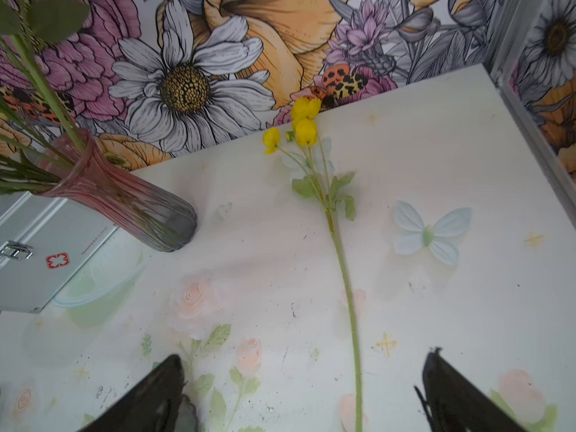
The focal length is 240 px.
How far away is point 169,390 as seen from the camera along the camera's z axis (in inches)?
3.32

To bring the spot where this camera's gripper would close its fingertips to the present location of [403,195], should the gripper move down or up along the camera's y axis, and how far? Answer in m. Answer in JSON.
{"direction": "up", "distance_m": 0.083}

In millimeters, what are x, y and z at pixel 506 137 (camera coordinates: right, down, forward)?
(335, -112, 354)

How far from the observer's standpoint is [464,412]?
6.5 centimetres

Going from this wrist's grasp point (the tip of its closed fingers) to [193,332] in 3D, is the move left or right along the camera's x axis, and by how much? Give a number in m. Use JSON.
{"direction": "left", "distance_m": 0.160}

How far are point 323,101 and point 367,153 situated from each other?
16.8 cm

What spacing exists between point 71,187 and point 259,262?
0.266 meters

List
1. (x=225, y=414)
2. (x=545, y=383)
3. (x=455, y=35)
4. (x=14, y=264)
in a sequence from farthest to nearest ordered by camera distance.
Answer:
(x=14, y=264)
(x=455, y=35)
(x=225, y=414)
(x=545, y=383)

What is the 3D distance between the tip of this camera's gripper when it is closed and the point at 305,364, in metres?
0.269

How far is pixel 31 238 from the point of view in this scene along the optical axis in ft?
1.593

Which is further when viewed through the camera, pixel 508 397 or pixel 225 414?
pixel 225 414

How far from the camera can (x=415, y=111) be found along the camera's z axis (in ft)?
1.401

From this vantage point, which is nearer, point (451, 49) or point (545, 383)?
point (545, 383)

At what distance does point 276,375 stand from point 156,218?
308mm

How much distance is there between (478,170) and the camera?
34.8cm

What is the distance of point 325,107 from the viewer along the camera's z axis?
1.691 ft

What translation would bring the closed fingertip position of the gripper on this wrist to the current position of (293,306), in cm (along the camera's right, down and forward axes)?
(0.4, 7.4, 26.9)

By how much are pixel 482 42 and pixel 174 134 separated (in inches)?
25.42

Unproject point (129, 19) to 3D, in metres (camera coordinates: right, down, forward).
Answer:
(-0.237, -0.275, 0.390)

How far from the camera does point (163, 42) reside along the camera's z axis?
0.417 m

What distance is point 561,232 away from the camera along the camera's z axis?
0.283 m

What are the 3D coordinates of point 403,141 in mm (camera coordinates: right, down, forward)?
(201, -119, 412)

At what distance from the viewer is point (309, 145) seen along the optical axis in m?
0.473

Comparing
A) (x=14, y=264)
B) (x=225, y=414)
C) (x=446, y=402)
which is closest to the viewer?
(x=446, y=402)

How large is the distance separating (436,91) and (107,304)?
72.4cm

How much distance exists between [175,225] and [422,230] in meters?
0.418

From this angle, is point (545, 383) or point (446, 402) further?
point (545, 383)
